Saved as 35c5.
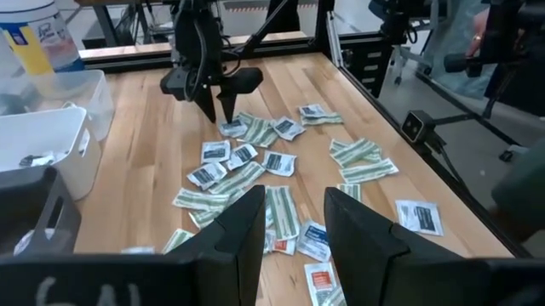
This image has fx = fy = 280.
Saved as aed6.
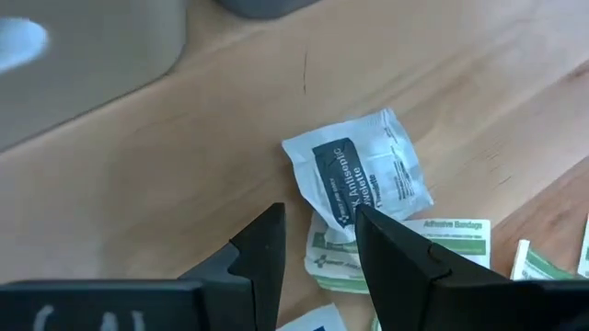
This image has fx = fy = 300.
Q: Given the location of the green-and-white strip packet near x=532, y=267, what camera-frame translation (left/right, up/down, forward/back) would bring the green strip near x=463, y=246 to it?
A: right: 0.038 metres; down: 0.012 metres; forward: 0.007 metres
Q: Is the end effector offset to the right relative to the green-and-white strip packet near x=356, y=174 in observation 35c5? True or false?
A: false
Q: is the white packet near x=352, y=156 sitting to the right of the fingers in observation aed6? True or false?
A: true
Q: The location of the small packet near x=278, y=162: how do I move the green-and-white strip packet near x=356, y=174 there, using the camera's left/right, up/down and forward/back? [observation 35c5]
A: left: 0.124 metres; up: 0.019 metres; forward: 0.018 metres
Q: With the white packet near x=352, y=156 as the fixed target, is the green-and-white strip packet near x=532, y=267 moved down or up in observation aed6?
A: up
